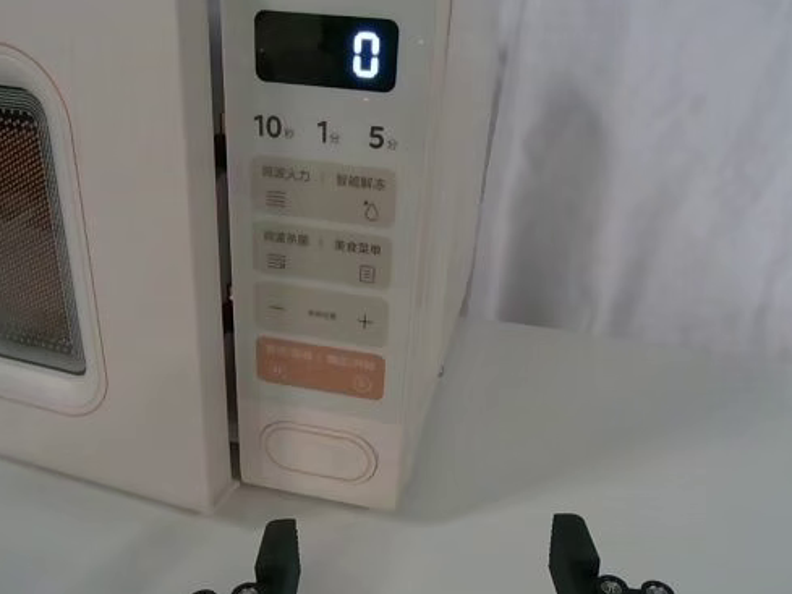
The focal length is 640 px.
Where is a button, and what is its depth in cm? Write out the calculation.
Pixel: (319, 453)
Edge pixels: (262, 439), (376, 462)
Apparent span = √((376 - 262)² + (462 - 439)²) = 116 px
True span ≈ 5.7 cm
Depth = focal length × true span / apparent span = 640 × 5.7 / 116 = 31.4 cm
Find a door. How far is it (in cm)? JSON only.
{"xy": [135, 177], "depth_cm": 24.6}
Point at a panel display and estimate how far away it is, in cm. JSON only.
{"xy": [368, 50], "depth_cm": 22.3}
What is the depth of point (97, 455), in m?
0.32
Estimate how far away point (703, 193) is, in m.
0.55
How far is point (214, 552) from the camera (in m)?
0.30
